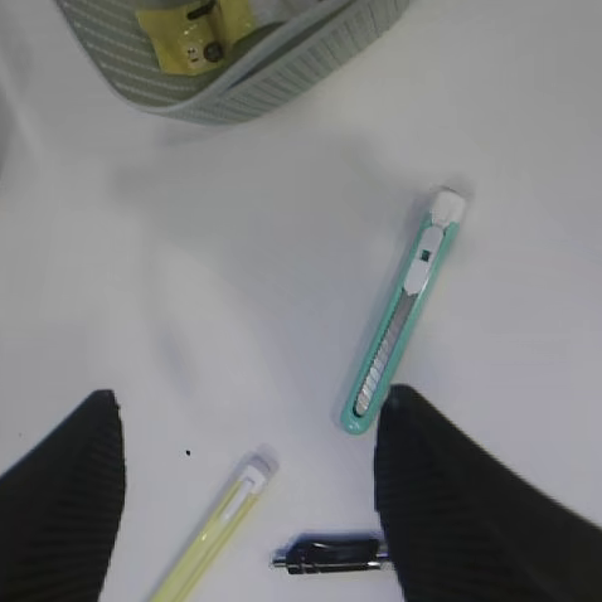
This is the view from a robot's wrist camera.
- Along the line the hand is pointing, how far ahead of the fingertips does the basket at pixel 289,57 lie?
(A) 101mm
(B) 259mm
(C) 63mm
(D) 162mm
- (D)
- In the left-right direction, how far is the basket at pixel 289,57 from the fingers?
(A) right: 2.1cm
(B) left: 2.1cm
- (A)
